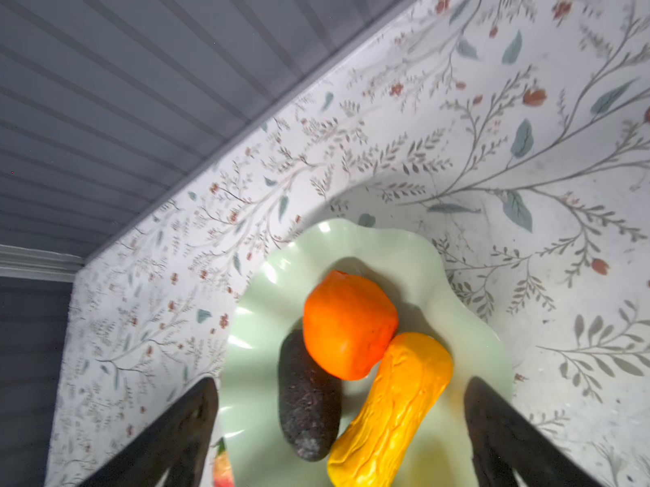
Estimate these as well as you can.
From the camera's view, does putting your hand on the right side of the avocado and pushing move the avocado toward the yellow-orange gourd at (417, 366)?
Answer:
No
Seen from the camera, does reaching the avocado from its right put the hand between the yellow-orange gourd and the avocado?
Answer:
Yes
